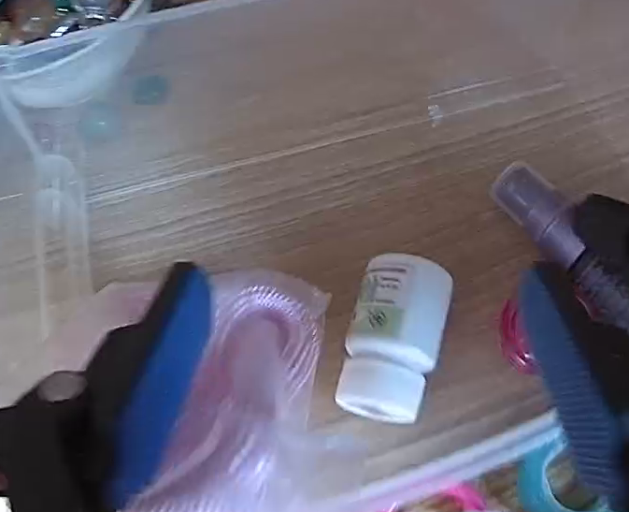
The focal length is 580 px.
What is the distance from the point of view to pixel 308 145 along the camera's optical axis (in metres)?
0.24

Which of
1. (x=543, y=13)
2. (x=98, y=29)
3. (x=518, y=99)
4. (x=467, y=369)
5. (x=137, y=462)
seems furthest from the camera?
(x=518, y=99)

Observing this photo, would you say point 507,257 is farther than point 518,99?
No

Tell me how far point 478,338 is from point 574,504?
0.07 meters

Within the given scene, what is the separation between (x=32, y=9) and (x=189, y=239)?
0.12 m

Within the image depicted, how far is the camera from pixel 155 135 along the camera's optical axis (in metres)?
0.24

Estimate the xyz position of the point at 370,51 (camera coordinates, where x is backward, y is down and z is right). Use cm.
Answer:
(-22.9, -8.5, 2.3)

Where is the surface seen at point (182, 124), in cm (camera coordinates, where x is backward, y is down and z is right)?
(-24.3, -5.5, -5.8)

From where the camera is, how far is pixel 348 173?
0.763 ft

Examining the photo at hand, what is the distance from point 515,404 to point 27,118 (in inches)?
8.35

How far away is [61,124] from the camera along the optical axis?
8.89 inches

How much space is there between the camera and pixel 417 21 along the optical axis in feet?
0.70

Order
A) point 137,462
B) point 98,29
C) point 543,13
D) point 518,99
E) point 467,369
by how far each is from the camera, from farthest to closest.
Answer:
point 518,99, point 543,13, point 467,369, point 98,29, point 137,462

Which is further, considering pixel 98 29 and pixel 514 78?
pixel 514 78

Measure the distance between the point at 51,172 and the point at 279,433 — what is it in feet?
0.52

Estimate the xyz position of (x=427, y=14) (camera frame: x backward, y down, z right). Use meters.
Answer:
(-0.210, -0.095, 0.045)

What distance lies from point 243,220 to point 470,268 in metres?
0.09

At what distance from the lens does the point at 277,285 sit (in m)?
0.17

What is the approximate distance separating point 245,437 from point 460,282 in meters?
0.13

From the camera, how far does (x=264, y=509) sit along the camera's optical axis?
0.323 feet

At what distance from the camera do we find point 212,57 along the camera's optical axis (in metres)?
0.20

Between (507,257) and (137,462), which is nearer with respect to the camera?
(137,462)

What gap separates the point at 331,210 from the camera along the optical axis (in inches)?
8.90
